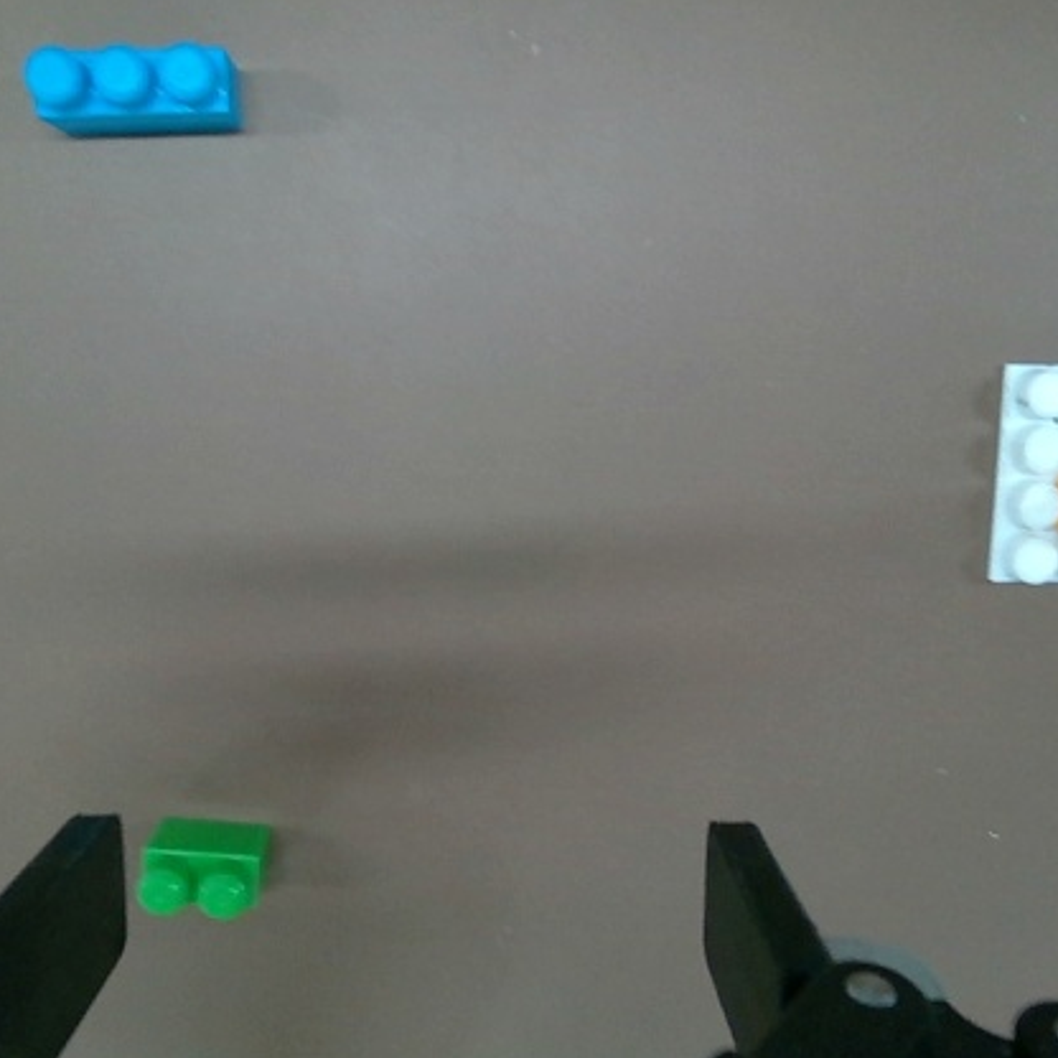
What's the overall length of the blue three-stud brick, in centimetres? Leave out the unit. 9.6
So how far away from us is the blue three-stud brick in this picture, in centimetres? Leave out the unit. 47.0
